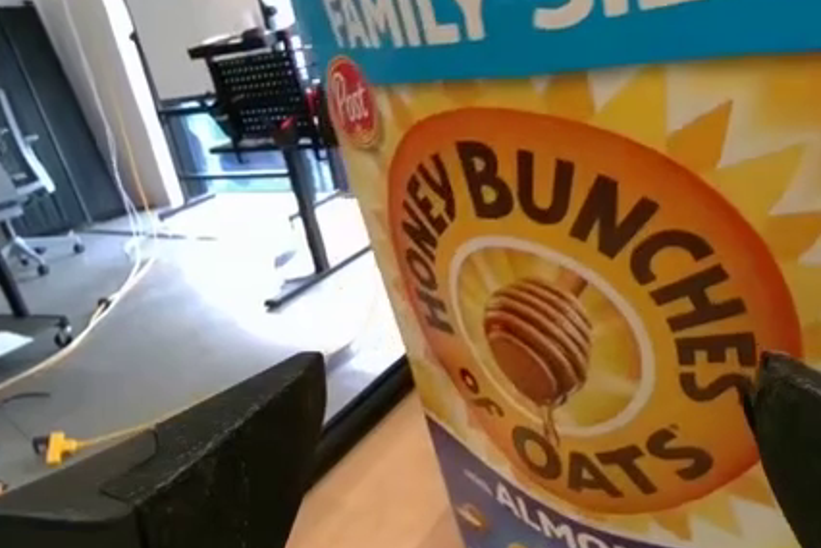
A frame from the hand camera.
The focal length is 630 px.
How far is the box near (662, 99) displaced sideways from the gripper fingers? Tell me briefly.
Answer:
Best guess: 3.2 cm to the right.
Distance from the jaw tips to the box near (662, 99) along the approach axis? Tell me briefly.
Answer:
Looks like 4.5 cm.
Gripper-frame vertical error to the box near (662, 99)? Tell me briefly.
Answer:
A correction of 4.3 cm up.
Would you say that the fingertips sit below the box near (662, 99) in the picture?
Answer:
Yes.
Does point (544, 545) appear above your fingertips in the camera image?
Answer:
No.
